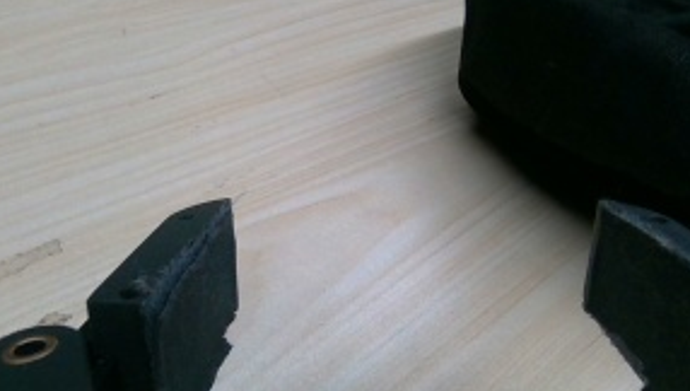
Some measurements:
the surface at (254, 162) to the surface at (433, 363) dist (centimetres) ... 10.1
the surface at (254, 365) z distance from camera (centimetres) ... 15.1
range the surface at (254, 365) to the surface at (73, 131) (centimetres) ... 12.1
